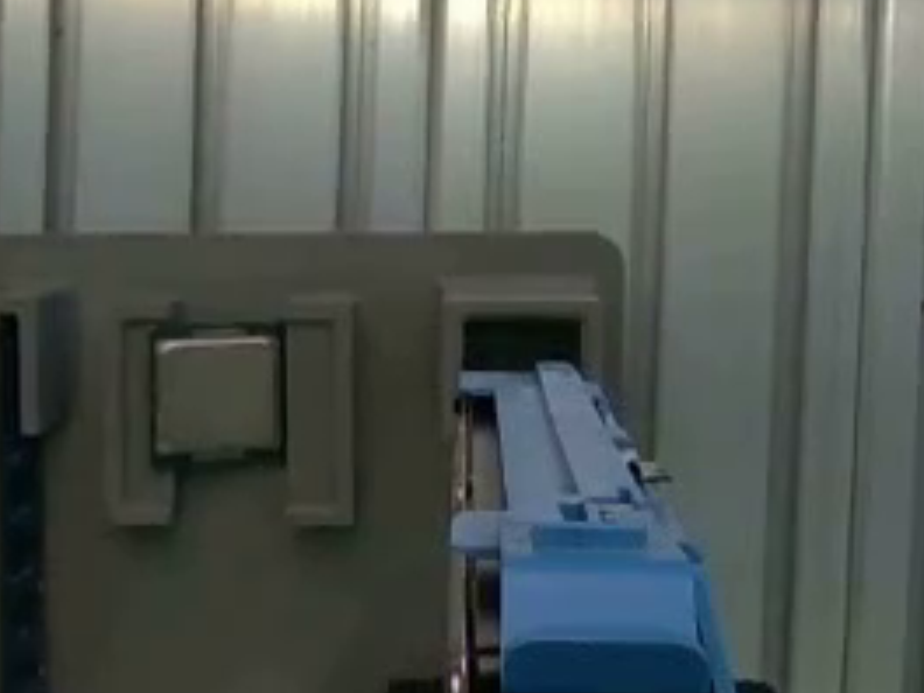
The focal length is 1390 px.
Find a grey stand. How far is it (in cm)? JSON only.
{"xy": [71, 509], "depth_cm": 37.0}
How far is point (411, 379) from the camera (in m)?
0.369
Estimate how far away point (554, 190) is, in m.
0.376
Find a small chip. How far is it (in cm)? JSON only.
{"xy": [211, 393], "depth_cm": 36.0}
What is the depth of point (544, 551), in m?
0.133
